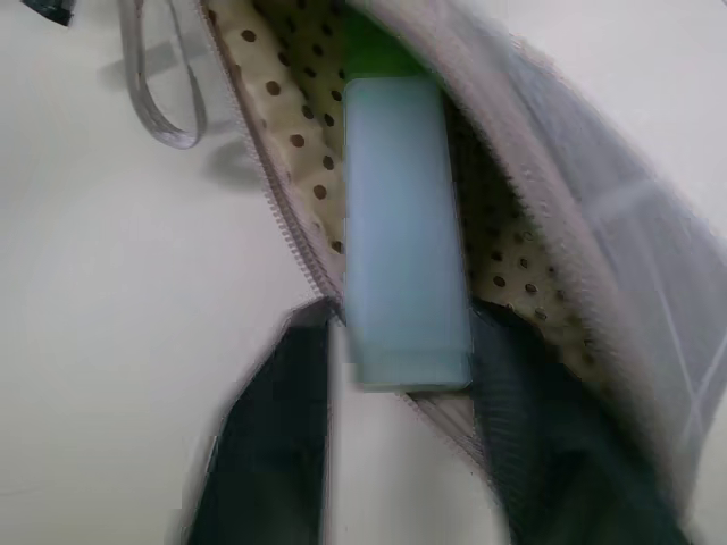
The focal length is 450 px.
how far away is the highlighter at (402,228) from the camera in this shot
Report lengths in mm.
Somewhere near 91 mm.
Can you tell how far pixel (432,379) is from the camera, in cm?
I'd say 8 cm.
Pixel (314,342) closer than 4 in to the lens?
yep
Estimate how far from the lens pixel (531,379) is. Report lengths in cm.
The camera is 7 cm from pixel (531,379).
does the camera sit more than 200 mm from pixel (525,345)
nope
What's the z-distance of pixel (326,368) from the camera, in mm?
Pixel (326,368) sits about 72 mm away.
